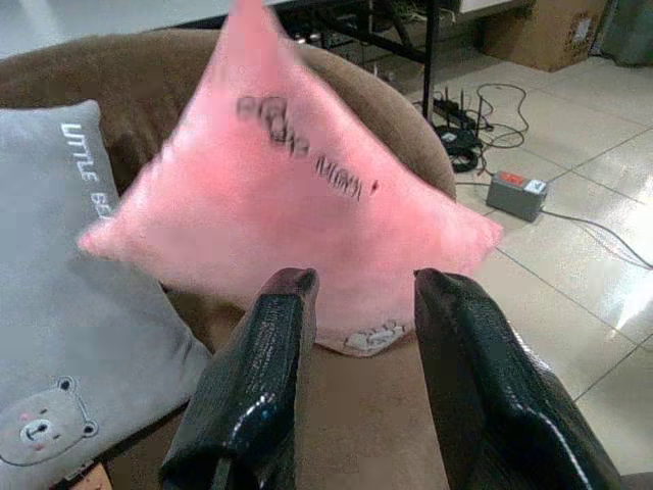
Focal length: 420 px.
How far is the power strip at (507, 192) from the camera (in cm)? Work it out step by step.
Real span ≈ 17.6 cm
Edge pixels: (488, 186), (542, 203)
Span in the image = √((542 - 488)² + (203 - 186)²) = 57 px
Distance from the camera = focal length · real span / span in the image = 420 · 17.6 / 57 = 129.7 cm
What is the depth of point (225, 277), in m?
0.41
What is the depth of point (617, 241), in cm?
130.3
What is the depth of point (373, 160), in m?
0.38
